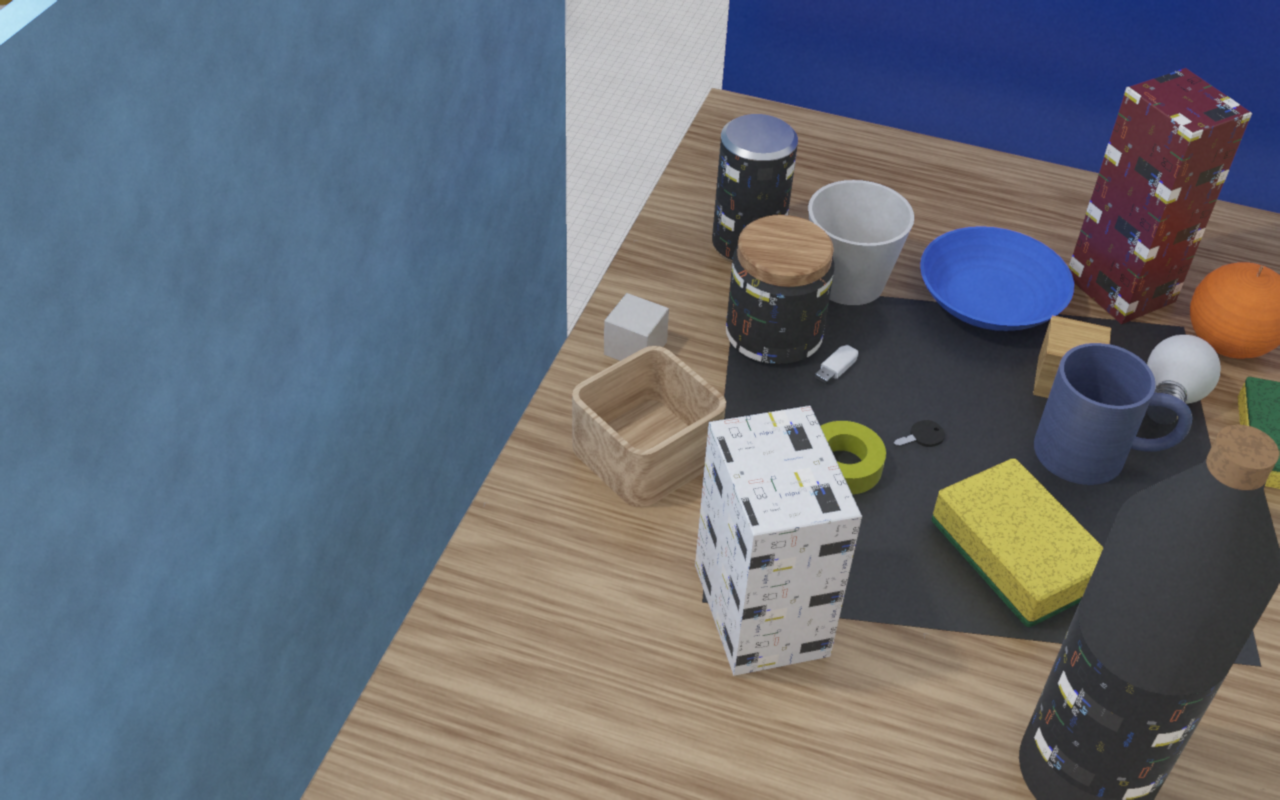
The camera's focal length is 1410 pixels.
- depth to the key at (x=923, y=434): 1126 mm
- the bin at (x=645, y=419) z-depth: 1128 mm
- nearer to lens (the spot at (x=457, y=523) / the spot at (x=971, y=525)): The spot at (x=971, y=525)
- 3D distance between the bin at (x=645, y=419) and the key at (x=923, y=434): 222 mm
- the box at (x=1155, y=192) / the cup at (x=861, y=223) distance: 248 mm
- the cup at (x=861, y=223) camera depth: 1256 mm
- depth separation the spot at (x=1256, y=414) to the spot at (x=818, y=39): 363 mm
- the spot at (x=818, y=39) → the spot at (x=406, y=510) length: 651 mm
